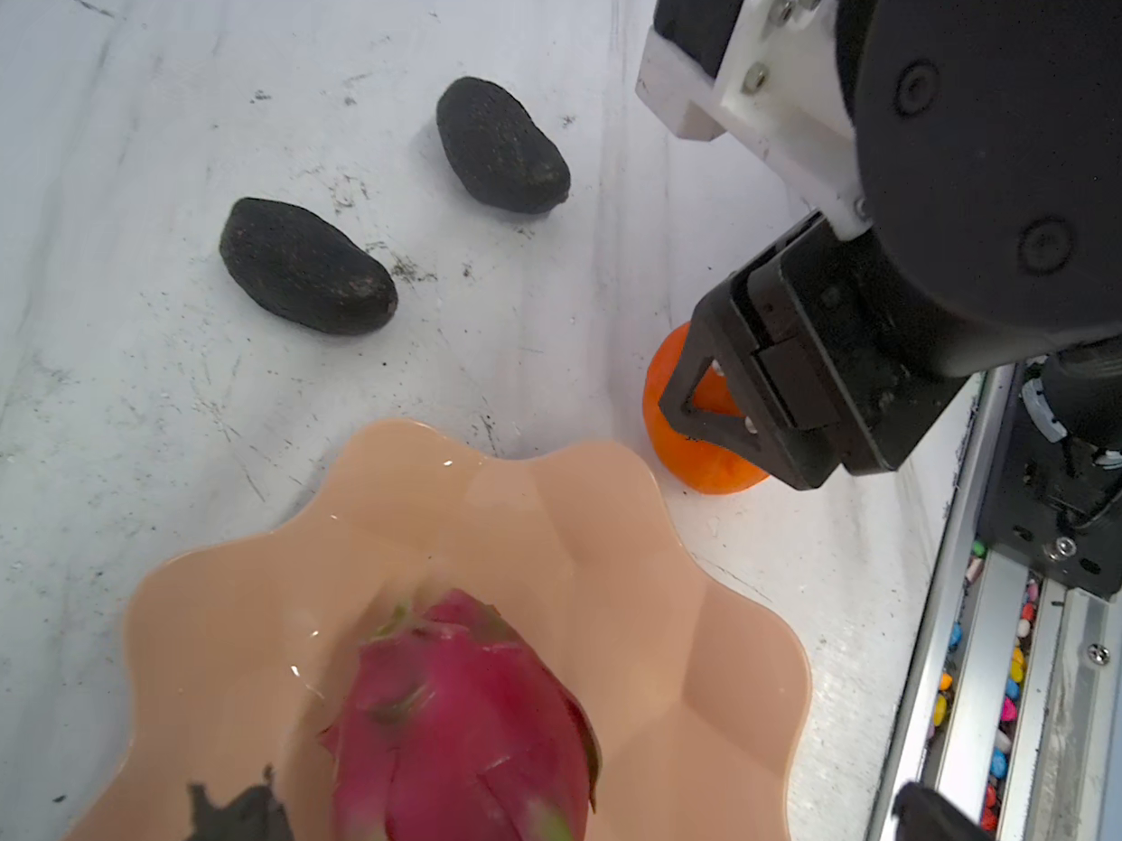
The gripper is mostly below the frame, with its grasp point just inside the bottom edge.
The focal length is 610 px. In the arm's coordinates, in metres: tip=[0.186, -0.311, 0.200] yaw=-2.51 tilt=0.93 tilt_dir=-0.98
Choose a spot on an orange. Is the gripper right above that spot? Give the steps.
Orange: at (710, 469)
Where the gripper would land: (577, 817)
Gap right in the picture ≈ 0.059 m
Gap up in the picture ≈ 0.129 m
Picture right, in the arm's axes = (cos(yaw), sin(yaw)) = (cos(-2.51), sin(-2.51)) = (-0.807, -0.590)
Picture up, in the arm's axes = (-sin(yaw), cos(yaw)) = (0.590, -0.807)
Move = gap right × picture right + gap up × picture up = 0.059 × (-0.807, -0.590) + 0.129 × (0.590, -0.807) = (0.028, -0.139) m
New position = tip + move = (0.186, -0.311) + (0.028, -0.139) = (0.214, -0.450) m
Distance to move = √(0.028² + (-0.139)²) = 0.142 m
Lined up (within 0.02 m)? 0.142 ≥ 0.02, so no
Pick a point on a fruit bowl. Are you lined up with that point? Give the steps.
Fruit bowl: at (686, 668)
Where the gripper would land: (577, 817)
Gap right in the picture ≈ 0.045 m
Gap up in the picture ≈ 0.050 m
Picture right, in the arm's axes = (cos(yaw), sin(yaw)) = (cos(-2.51), sin(-2.51)) = (-0.807, -0.590)
Picture up, in the arm's axes = (-sin(yaw), cos(yaw)) = (0.590, -0.807)
Move = gap right × picture right + gap up × picture up = 0.045 × (-0.807, -0.590) + 0.050 × (0.590, -0.807) = (-0.007, -0.067) m
New position = tip + move = (0.186, -0.311) + (-0.007, -0.067) = (0.179, -0.378) m
Distance to move = √((-0.007)² + (-0.067)²) = 0.067 m
Lined up (within 0.02 m)? 0.067 ≥ 0.02, so no
